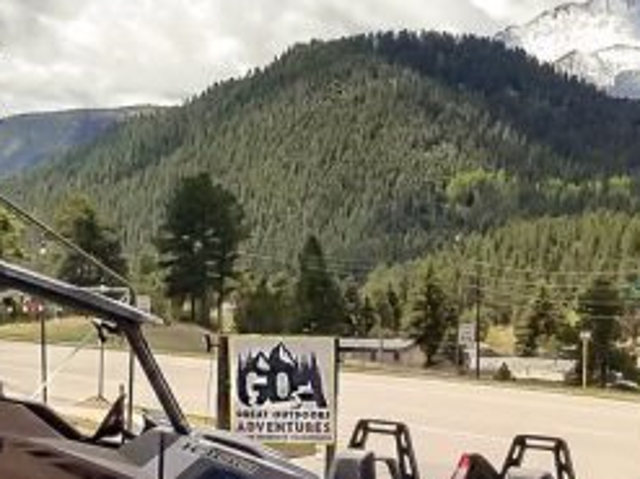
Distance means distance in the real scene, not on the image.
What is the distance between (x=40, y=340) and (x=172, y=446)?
7.34 ft

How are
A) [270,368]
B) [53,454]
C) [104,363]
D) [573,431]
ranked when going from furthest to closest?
[573,431]
[270,368]
[104,363]
[53,454]

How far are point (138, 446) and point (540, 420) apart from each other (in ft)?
111

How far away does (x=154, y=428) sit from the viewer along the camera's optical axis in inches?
356

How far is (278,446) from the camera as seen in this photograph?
18007mm

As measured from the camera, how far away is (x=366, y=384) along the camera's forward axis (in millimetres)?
58172

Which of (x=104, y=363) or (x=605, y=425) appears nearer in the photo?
(x=104, y=363)

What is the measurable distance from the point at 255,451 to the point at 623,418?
35.7 metres

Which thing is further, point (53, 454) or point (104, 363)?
point (104, 363)

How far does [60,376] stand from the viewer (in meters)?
10.7

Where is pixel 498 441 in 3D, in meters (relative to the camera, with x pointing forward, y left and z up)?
(33.08, -3.58, -4.05)

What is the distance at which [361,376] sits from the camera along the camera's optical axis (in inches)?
2598

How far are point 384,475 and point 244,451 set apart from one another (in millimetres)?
1371

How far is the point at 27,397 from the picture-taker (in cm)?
900

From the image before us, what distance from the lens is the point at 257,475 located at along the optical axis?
29.5ft

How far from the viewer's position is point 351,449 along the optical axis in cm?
750

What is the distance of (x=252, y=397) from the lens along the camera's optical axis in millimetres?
15616

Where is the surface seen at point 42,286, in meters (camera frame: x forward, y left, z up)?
(8.84, 1.47, -0.25)

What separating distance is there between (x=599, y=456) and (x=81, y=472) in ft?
78.0

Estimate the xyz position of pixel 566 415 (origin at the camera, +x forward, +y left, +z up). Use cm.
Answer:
(4448, -662, -474)

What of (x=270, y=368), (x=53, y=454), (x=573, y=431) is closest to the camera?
(x=53, y=454)

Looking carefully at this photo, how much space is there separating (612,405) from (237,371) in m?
37.5

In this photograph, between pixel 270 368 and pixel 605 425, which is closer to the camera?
pixel 270 368
